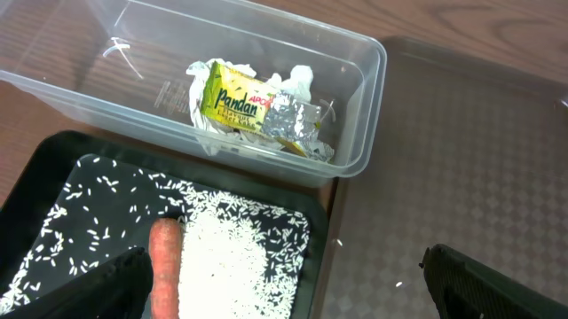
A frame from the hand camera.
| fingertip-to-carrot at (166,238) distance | 19.3 cm |
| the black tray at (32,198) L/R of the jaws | left |
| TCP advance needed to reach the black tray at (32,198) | 14.5 cm |
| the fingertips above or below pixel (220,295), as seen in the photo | above |
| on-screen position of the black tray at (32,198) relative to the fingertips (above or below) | above |
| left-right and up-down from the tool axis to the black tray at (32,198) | 22.9 cm to the left, 7.2 cm down |
